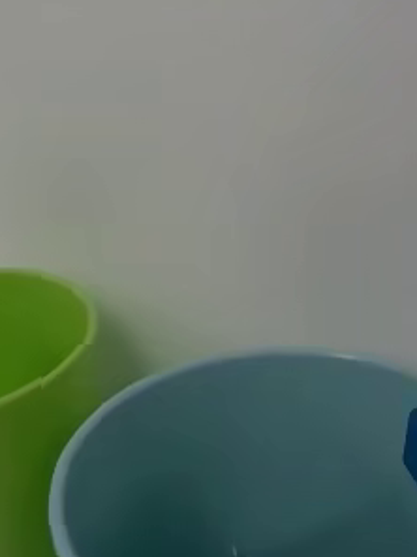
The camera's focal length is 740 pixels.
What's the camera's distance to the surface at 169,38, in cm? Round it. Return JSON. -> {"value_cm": 33}
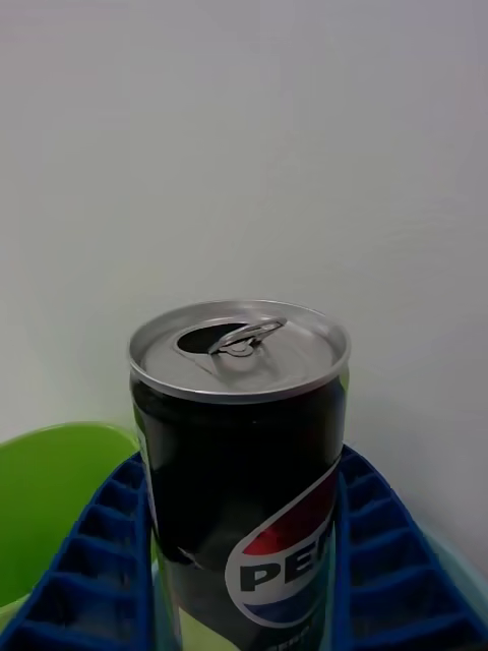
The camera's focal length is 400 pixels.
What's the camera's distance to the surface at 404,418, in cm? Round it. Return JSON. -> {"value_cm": 24}
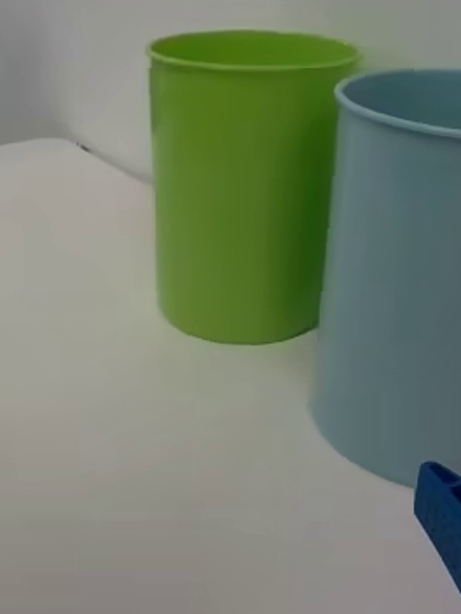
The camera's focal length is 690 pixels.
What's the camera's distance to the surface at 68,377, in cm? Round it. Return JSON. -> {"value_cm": 52}
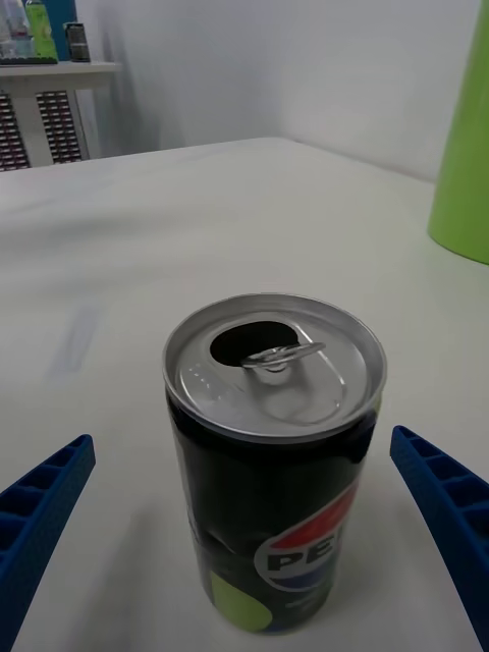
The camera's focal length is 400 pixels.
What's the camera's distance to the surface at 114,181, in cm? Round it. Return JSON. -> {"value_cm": 58}
